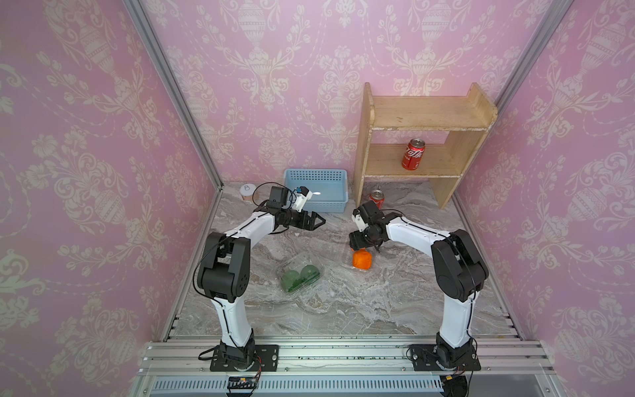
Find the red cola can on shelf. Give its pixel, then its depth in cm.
(411, 161), 94.9 cm
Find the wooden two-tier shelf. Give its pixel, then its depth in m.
(445, 164), 0.998 m
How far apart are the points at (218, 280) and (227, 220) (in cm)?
62.3
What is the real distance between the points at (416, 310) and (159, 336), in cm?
88.0
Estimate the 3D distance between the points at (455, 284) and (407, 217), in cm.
60.9
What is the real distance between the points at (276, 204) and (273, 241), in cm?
28.3
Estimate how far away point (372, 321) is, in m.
0.824
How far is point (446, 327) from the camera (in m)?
0.637
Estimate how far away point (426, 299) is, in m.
0.872
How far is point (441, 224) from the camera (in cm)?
107.4
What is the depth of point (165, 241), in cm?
87.2
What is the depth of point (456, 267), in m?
0.516
